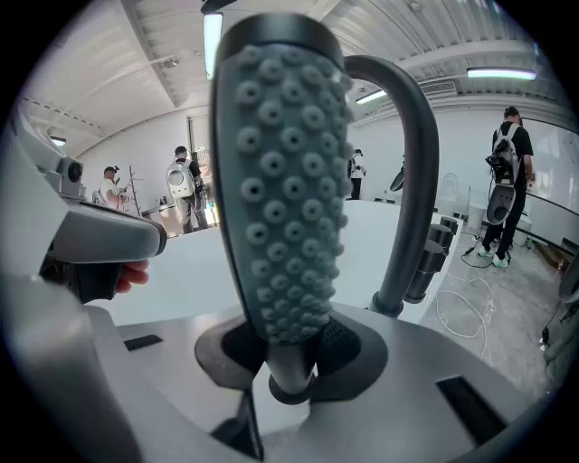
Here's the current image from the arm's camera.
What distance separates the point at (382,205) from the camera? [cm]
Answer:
78.6 cm
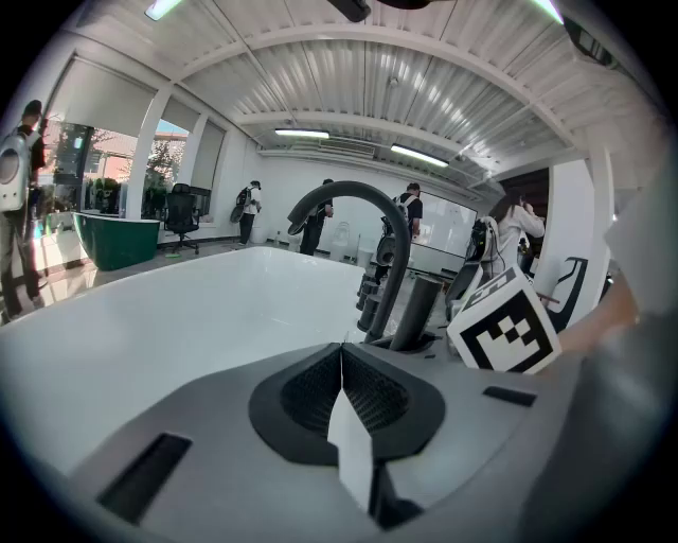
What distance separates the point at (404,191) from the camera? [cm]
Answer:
362.9 cm
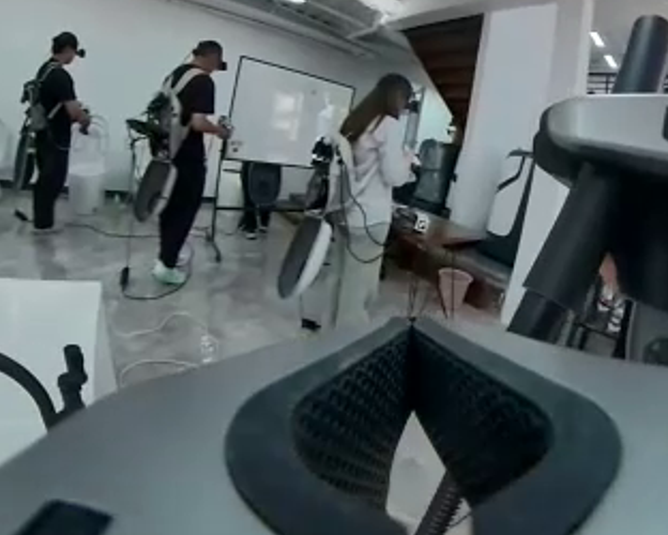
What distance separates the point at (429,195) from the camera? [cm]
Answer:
390.9 cm
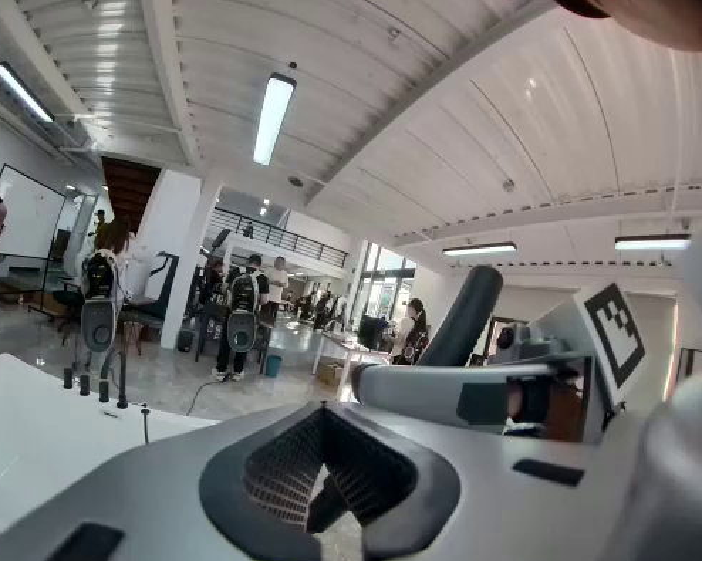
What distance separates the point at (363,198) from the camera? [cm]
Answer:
305.8 cm
